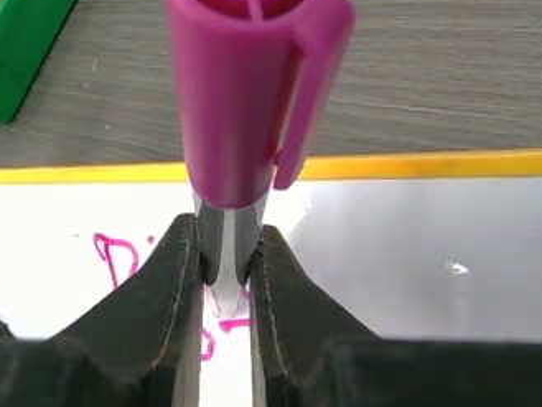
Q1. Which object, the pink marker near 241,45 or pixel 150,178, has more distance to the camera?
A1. Farther: pixel 150,178

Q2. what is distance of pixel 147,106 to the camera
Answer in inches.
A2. Close to 17.6 in.

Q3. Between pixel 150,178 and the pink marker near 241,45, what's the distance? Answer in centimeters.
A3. Just about 15.3 cm.

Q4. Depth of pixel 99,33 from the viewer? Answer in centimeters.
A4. Approximately 50.7 cm.

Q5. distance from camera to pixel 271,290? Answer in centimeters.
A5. Pixel 271,290 sits about 10.0 cm away.

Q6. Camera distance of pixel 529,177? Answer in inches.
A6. 5.6 in or so.

